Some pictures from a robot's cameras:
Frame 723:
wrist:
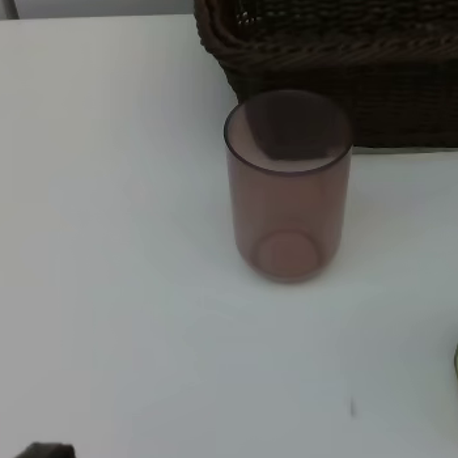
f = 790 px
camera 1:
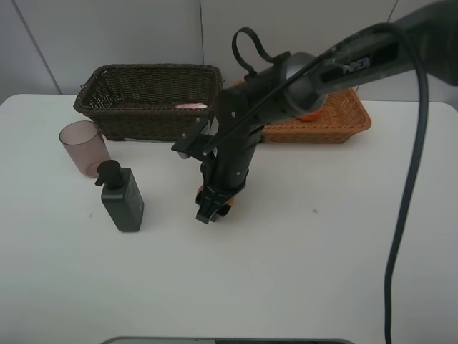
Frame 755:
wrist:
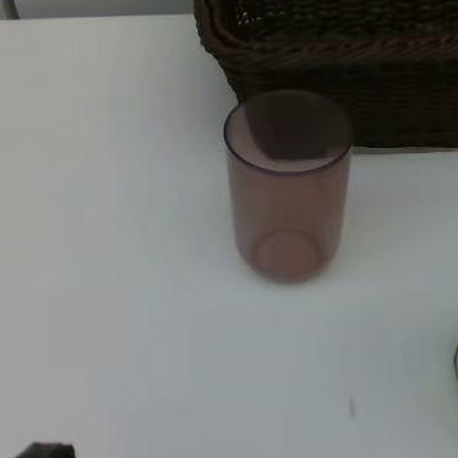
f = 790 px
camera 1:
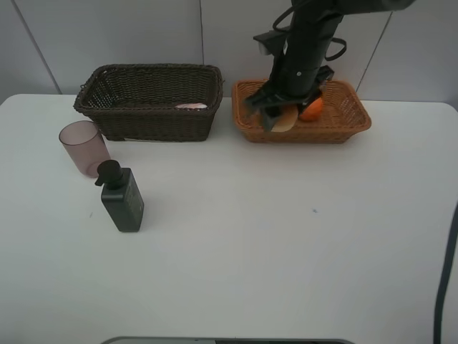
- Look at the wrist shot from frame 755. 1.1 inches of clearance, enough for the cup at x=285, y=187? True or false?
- false
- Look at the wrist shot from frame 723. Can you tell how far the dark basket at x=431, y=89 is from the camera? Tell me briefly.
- Looks like 19.5 inches.
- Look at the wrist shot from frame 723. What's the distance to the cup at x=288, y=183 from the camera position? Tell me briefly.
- The cup at x=288, y=183 sits about 15.8 inches away.
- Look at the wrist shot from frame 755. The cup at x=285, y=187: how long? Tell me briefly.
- It's about 4.3 inches long.
